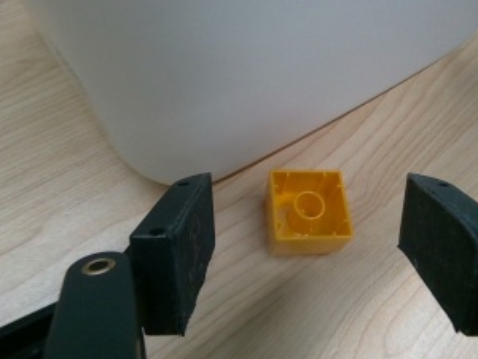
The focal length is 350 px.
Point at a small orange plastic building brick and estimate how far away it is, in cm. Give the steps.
Position in the image: (308, 211)
Edge pixels: (306, 171), (310, 254)
Apparent span = sqrt((310 - 306)^2 + (254 - 171)^2) = 83 px
Actual span ≈ 3.5 cm
Distance = focal length * actual span / apparent span = 350 * 3.5 / 83 = 14.8 cm
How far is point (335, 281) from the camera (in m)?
0.151
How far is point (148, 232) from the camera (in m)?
0.072
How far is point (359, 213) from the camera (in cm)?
17.0
